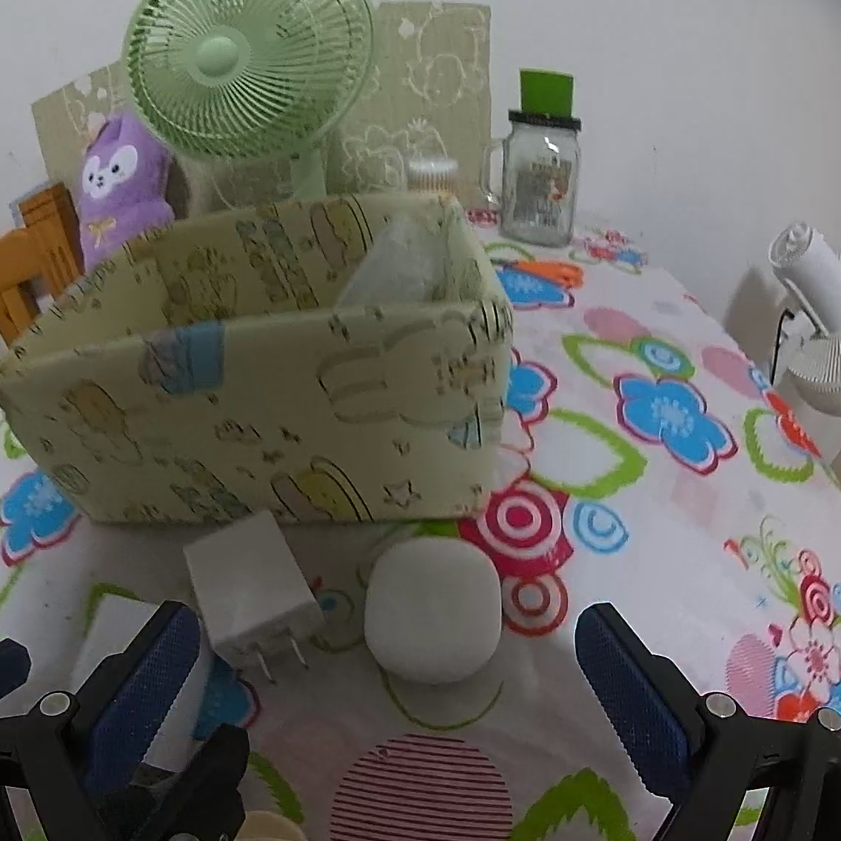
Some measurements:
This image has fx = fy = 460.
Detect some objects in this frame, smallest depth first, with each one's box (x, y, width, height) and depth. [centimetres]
- white power adapter: [184, 512, 140, 170], 14.7 cm
- clear plastic bag: [334, 217, 112, 91], 19.4 cm
- orange plastic object: [509, 261, 74, 29], 35.2 cm
- purple plush toy: [78, 111, 96, 161], 36.5 cm
- glass mason jar: [482, 110, 99, 136], 36.7 cm

